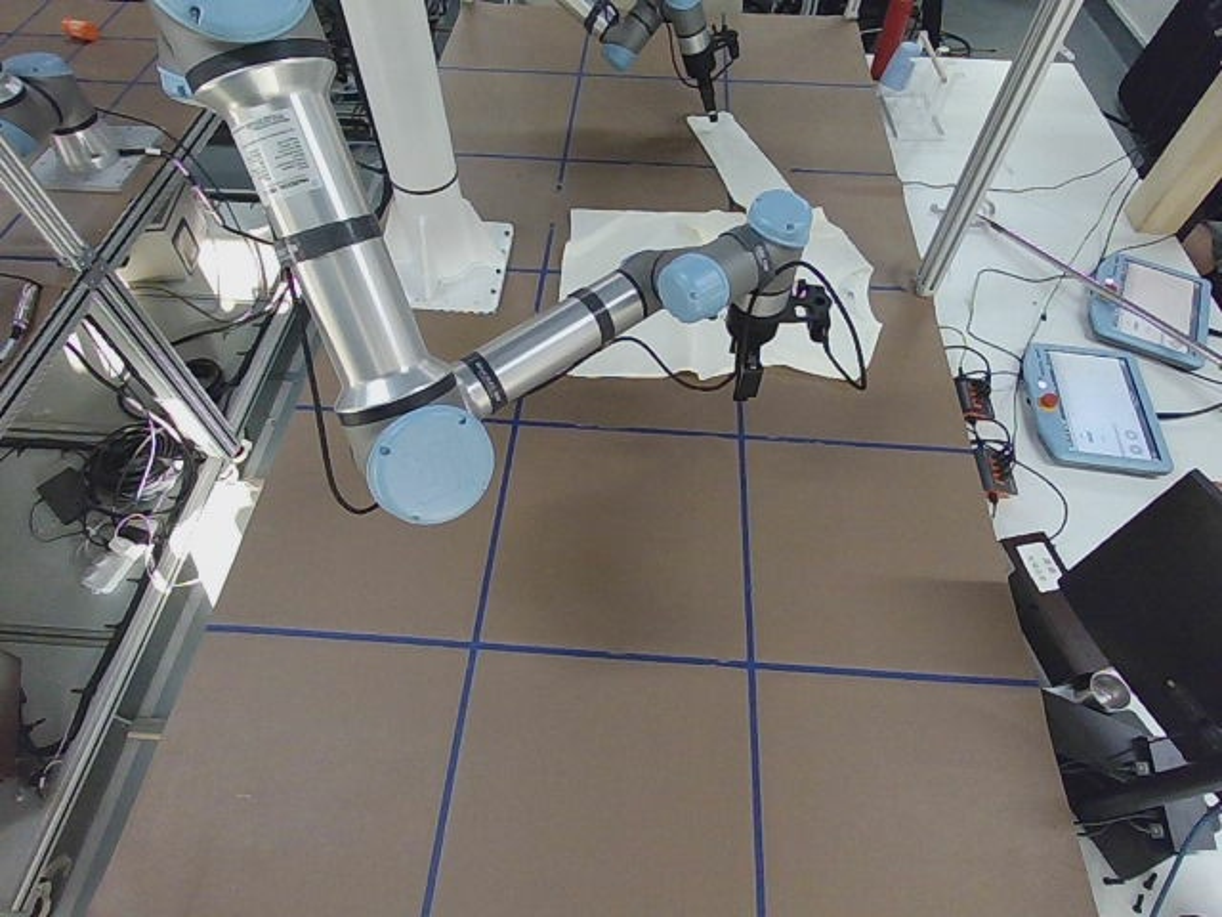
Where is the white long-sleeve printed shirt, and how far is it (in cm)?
(596, 247), 151.2 cm
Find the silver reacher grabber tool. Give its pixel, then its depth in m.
(1095, 283), 1.581 m
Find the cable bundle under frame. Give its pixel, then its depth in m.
(132, 474), 1.922 m
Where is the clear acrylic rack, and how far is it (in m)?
(911, 92), 1.953 m
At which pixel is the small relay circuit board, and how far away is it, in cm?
(974, 394), 137.3 cm
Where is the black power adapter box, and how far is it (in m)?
(1058, 629), 1.076 m
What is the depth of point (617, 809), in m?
0.898
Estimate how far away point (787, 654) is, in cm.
101.4
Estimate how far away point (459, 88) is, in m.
1.899
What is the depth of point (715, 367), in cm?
132.1
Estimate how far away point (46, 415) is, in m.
2.151
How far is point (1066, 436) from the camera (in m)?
1.325
